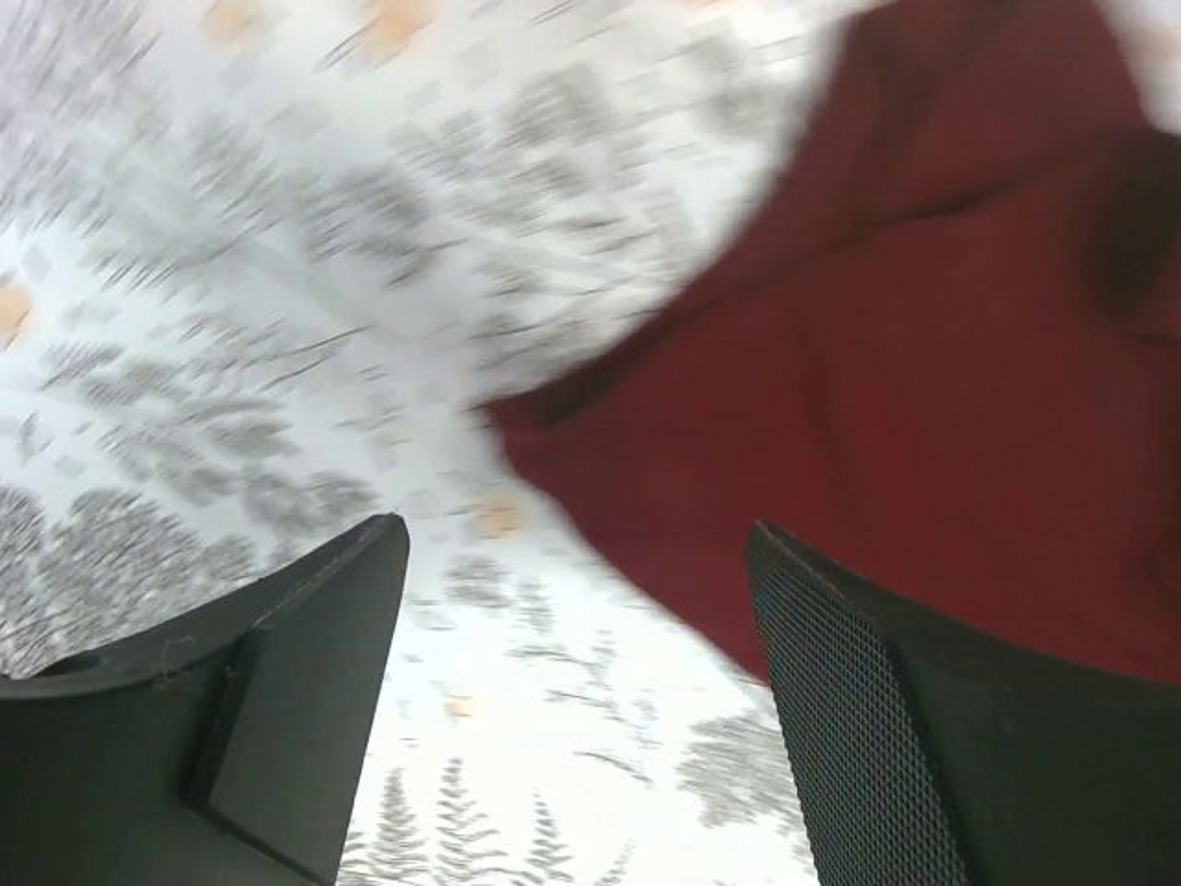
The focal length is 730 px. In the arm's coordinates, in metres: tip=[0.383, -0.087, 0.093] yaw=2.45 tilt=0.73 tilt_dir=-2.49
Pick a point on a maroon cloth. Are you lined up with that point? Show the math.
Maroon cloth: pixel (919, 373)
Where the gripper would land if lowered straight down: (523, 467)
Offset right in the image: about 0.125 m
Offset up in the image: about 0.028 m
Image right, in the arm's axes = (cos(yaw), sin(yaw)) = (cos(2.45), sin(2.45)) = (-0.770, 0.638)
Image up, in the arm's axes = (-sin(yaw), cos(yaw)) = (-0.638, -0.770)
Move = offset right * image right + offset up * image up = 0.125 * (-0.770, 0.638) + 0.028 * (-0.638, -0.770) = (-0.114, 0.058) m
New position = tip + move = (0.383, -0.087) + (-0.114, 0.058) = (0.269, -0.029) m
Distance to move = sqrt((-0.114)^2 + 0.058^2) = 0.128 m
Lined up (within 0.02 m)? 0.128 >= 0.02, so no
